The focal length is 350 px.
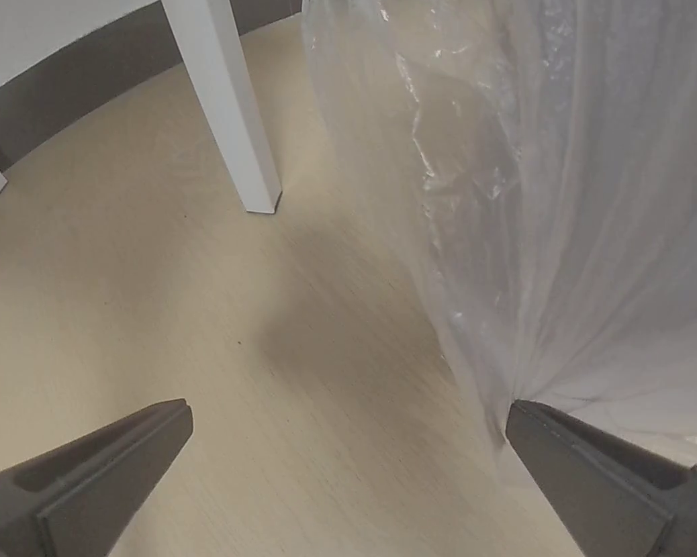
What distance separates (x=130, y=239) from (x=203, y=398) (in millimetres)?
154

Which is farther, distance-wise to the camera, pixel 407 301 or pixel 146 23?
pixel 146 23

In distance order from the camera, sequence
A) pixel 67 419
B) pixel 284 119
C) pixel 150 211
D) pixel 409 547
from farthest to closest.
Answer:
pixel 284 119 → pixel 150 211 → pixel 67 419 → pixel 409 547

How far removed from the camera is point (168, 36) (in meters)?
0.365

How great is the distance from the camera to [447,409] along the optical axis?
19.9 cm

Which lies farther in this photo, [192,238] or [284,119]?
[284,119]

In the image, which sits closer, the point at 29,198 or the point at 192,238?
the point at 192,238

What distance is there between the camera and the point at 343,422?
200mm

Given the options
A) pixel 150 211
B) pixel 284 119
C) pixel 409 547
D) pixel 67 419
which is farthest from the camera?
pixel 284 119

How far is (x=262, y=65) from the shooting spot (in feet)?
1.263

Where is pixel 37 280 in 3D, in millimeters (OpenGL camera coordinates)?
(-280, -9, -251)

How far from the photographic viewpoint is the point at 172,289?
0.800 feet

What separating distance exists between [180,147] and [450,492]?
0.367 m

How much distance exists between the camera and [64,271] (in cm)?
25.5

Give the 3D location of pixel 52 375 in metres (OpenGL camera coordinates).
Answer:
(-0.222, -0.080, -0.213)

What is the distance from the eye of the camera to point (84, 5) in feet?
0.882

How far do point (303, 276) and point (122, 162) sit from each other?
0.805 feet

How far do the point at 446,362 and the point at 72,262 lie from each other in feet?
1.023

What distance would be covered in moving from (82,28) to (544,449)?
0.540 meters

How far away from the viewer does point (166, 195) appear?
0.944 ft

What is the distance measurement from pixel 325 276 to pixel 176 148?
217mm

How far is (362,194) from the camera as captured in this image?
0.278 meters

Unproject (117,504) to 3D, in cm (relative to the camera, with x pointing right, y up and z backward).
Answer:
(-5.1, -5.2, -6.3)
